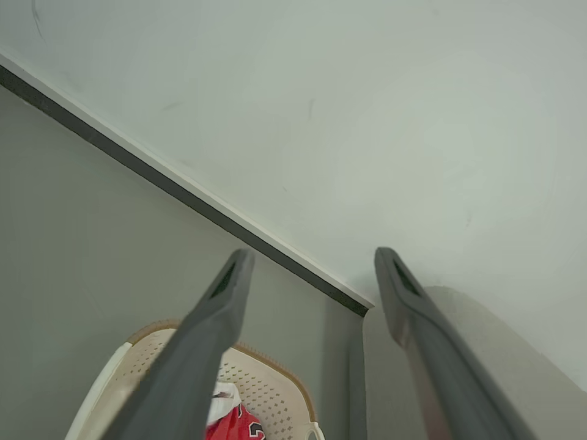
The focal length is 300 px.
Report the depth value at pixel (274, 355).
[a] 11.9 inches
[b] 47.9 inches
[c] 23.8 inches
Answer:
[c]
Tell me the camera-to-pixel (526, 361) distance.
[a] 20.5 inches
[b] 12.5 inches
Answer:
[a]
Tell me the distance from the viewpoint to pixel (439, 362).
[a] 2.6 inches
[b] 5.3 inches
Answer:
[a]
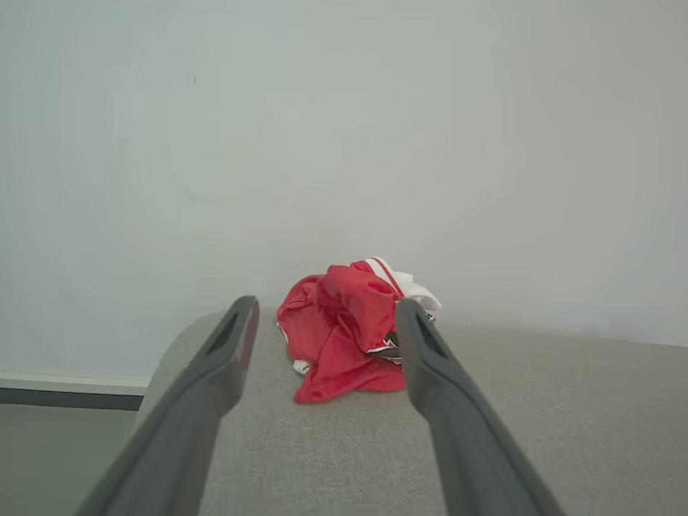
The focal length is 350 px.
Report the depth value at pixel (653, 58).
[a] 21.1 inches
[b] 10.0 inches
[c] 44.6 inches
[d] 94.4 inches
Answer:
[a]
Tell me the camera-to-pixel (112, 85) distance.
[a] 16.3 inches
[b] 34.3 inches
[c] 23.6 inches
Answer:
[a]
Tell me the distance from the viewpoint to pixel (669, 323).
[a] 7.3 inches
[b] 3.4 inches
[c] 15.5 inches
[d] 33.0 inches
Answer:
[d]
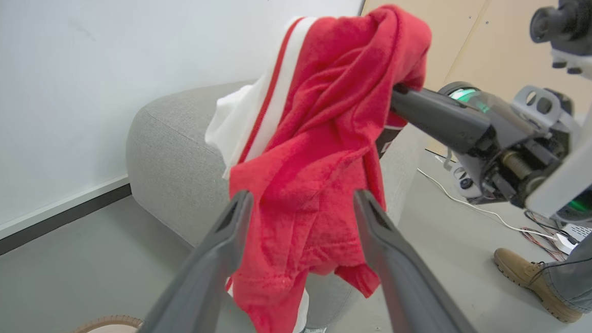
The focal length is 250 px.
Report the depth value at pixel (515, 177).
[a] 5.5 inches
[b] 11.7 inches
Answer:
[a]
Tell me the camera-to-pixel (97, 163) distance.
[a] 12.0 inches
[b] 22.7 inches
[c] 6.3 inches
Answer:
[b]
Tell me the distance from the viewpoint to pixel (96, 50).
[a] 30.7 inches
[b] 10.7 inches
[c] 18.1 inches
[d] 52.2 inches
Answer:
[c]
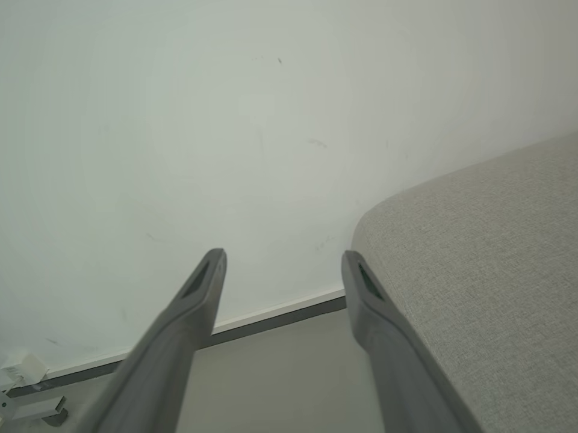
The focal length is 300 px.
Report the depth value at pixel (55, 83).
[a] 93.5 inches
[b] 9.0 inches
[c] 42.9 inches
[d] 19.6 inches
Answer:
[d]
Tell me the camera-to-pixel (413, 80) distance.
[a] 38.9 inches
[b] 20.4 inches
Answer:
[b]
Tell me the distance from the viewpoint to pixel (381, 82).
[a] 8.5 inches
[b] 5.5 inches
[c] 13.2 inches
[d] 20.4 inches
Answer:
[d]
